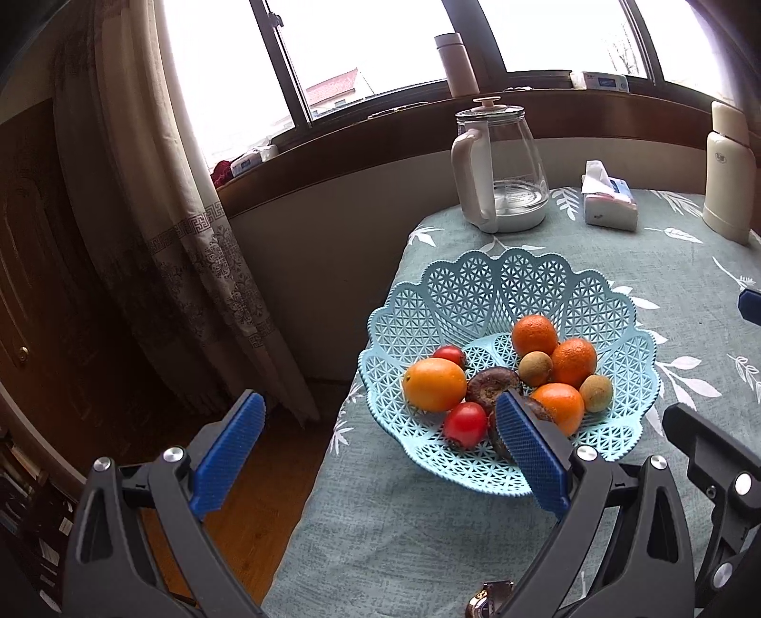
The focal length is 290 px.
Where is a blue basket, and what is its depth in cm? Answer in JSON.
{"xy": [469, 301], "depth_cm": 26.3}
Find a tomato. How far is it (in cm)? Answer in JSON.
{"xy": [466, 423], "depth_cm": 16.1}
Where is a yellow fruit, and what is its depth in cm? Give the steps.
Position in the image: (434, 385)
Endpoints: (434, 357), (434, 411)
Span in pixels = 411 − 357 = 54 px
Actual span ≈ 3.6 cm
Distance = focal length × actual span / span in pixels = 290 × 3.6 / 54 = 19.3 cm
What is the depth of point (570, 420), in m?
0.14
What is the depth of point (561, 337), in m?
0.22
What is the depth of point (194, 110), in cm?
74.2
